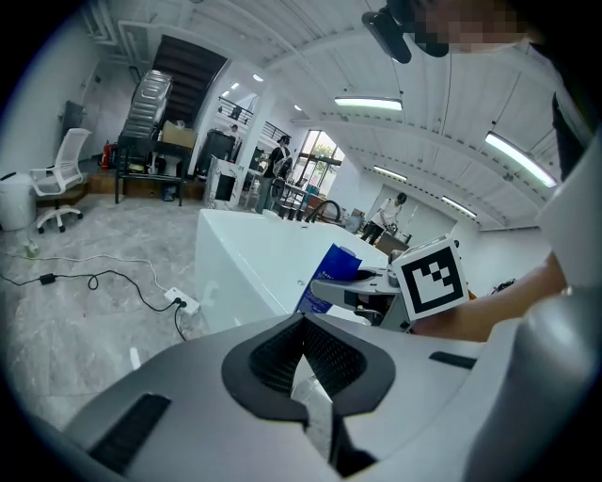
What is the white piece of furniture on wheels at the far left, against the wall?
An office chair
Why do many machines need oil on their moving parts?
Oil reduces friction, so the parts wear less and stay cooler.
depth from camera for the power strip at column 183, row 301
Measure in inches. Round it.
around 25 inches
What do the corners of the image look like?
The corners are dark because of the wide, fisheye-style view.
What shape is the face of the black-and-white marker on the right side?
The face of the marker is square.
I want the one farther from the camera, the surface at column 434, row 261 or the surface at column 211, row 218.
the surface at column 211, row 218
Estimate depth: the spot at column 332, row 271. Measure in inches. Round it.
around 9 inches
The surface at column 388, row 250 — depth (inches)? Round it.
around 86 inches
